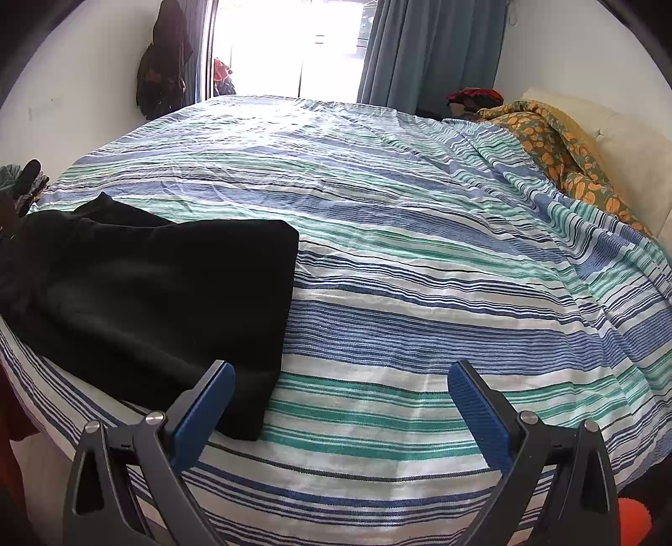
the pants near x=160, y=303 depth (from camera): 7 inches
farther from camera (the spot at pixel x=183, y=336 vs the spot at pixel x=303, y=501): the spot at pixel x=183, y=336
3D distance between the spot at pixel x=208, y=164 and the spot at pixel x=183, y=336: 16 inches
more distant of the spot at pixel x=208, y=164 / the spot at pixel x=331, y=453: the spot at pixel x=208, y=164
